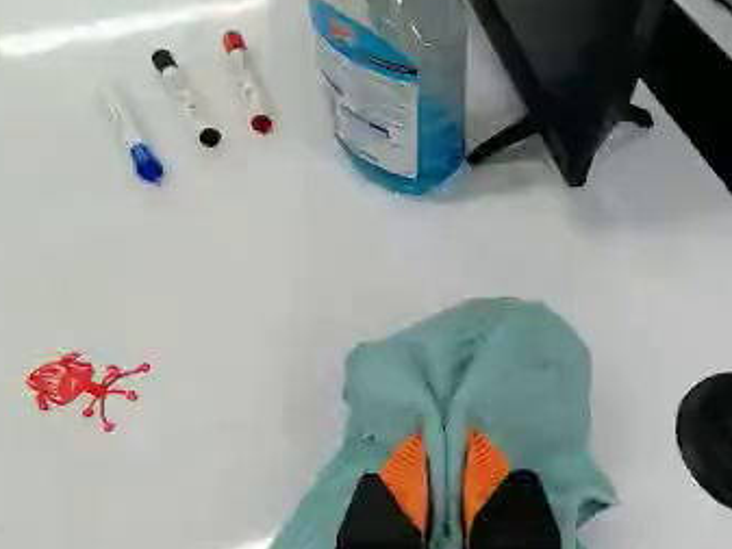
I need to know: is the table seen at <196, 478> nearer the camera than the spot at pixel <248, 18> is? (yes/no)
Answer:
Yes.
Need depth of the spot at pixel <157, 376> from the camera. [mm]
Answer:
In camera coordinates, the spot at pixel <157, 376> has a depth of 341 mm.
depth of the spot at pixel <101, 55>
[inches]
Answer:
From where the picture was taken, the spot at pixel <101, 55> is about 21.7 in away.
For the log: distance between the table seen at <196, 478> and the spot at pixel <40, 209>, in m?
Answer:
The vector from the table seen at <196, 478> to the spot at pixel <40, 209> has a length of 0.260 m.
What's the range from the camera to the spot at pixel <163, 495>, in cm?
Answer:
The range from the camera to the spot at pixel <163, 495> is 29.4 cm.
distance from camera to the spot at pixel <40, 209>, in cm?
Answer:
The spot at pixel <40, 209> has a depth from the camera of 44.2 cm.
